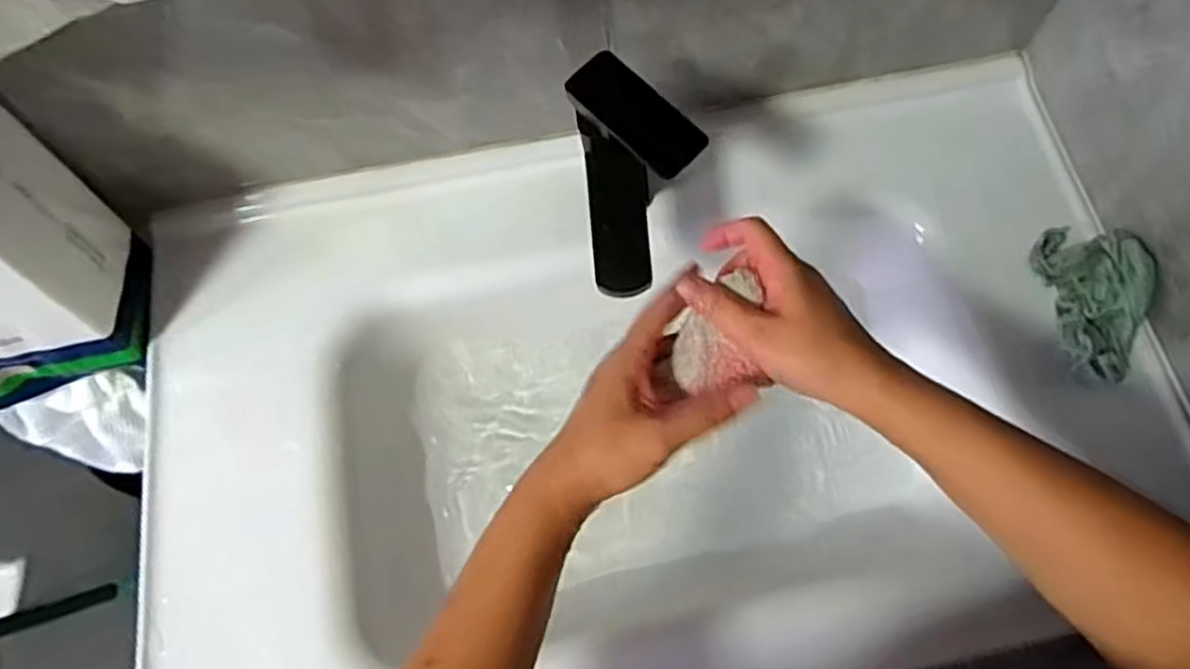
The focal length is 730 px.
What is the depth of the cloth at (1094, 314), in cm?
58.5
